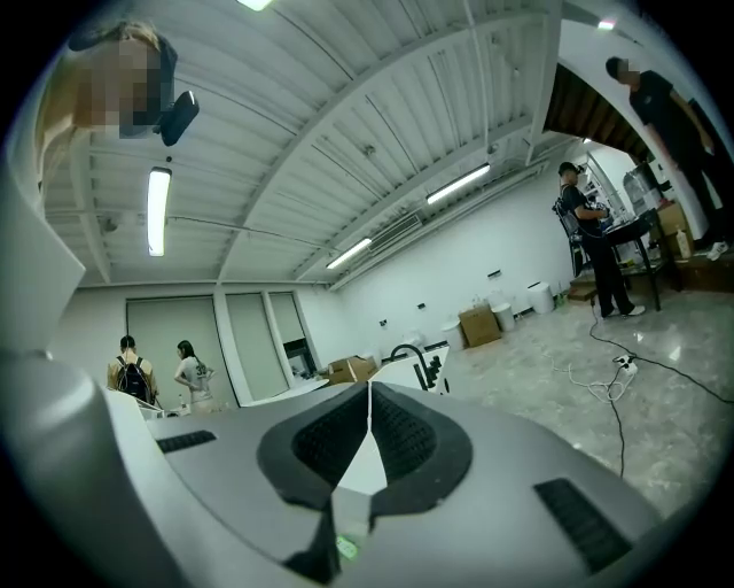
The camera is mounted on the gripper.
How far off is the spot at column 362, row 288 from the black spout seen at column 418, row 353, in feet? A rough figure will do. Approx. 13 ft.
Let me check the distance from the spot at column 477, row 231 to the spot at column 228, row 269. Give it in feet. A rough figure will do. Approx. 17 ft.
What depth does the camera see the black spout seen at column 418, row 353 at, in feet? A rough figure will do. Approx. 3 ft.
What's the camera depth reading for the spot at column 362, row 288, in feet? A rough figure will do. Approx. 16 ft.
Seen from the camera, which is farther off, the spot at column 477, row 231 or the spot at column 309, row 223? The spot at column 477, row 231.
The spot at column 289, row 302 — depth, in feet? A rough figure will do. Approx. 13 ft.
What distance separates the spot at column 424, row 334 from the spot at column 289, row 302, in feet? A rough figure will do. Approx. 11 ft.
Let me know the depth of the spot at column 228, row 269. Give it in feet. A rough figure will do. Approx. 9 ft.
